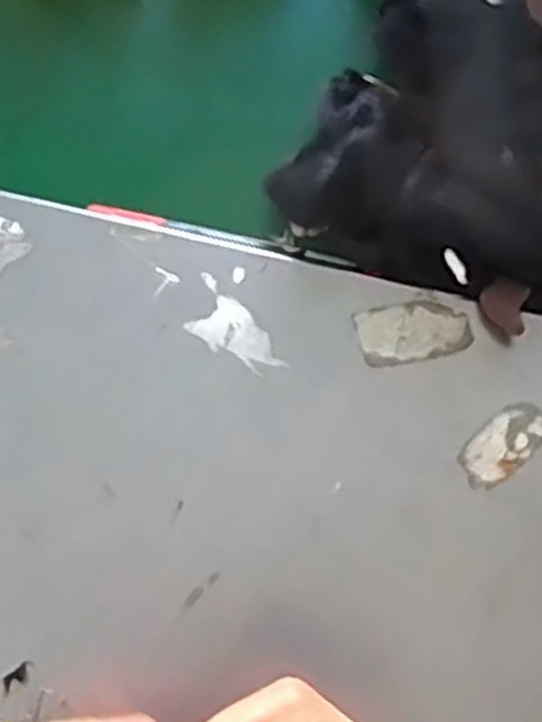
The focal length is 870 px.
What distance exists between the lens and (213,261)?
15.36 inches

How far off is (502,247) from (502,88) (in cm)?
8.3

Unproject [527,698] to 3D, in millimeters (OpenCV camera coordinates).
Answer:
(98, 130, 333)

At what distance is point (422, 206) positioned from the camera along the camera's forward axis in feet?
1.243

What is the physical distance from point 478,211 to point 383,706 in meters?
0.210

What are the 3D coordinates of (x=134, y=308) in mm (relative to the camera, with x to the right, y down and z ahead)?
(-60, -23, 380)

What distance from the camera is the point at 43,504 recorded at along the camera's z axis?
35.8 cm

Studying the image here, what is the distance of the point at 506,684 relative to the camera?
0.335m

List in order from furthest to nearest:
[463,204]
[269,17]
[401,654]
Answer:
[269,17]
[463,204]
[401,654]

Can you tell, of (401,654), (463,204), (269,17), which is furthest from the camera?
(269,17)

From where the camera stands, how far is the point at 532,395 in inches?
14.64

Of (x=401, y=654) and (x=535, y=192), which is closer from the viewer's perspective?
(x=401, y=654)

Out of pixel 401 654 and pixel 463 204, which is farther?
pixel 463 204

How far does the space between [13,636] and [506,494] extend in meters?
0.207

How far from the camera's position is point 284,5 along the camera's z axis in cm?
47.2

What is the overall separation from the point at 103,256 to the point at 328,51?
0.174 metres

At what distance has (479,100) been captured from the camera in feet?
1.360

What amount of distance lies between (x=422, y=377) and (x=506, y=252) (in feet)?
0.219

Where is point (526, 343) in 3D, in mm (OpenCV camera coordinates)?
(111, -8, 380)

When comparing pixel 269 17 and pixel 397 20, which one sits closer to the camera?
pixel 397 20

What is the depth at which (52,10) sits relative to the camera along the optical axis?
0.464m

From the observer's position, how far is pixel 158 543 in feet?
1.162

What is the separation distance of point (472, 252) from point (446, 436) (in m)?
0.082
